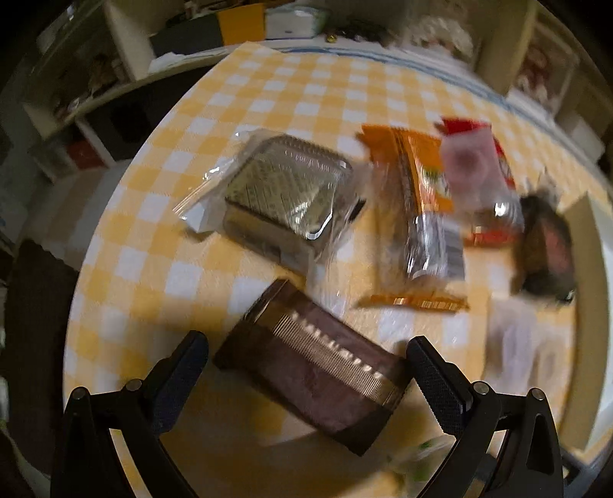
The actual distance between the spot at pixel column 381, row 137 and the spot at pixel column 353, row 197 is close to 0.056 meters.
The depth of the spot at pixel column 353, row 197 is 0.131 meters.
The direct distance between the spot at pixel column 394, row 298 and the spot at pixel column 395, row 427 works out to 0.073 meters.
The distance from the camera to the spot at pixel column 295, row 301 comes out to 0.118 meters.
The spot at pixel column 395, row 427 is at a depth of 0.107 meters.
